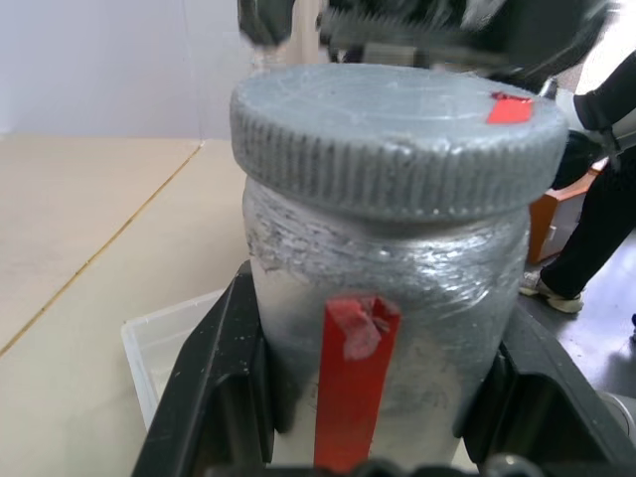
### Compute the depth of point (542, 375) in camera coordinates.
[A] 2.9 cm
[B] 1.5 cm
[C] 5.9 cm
[C]

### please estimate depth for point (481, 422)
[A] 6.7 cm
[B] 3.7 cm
[A]

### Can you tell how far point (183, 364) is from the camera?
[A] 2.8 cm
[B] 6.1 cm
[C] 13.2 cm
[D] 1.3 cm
[B]

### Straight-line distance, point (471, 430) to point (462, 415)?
0.6 cm

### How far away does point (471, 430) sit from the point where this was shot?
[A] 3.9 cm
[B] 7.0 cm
[B]

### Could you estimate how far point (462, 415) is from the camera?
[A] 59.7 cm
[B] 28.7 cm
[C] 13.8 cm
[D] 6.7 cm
[D]

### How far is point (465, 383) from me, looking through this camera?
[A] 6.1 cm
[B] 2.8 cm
[A]

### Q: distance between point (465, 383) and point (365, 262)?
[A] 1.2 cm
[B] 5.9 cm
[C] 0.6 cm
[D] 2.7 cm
[D]

